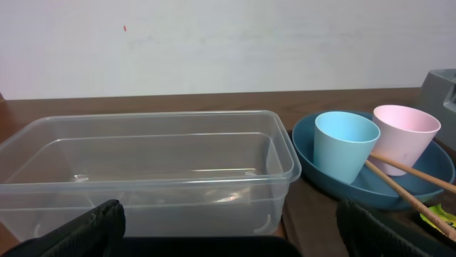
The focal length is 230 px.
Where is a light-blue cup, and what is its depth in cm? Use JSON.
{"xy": [347, 132], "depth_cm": 32.3}
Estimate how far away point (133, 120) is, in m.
0.310
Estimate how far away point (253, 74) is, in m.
0.587
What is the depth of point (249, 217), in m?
0.243
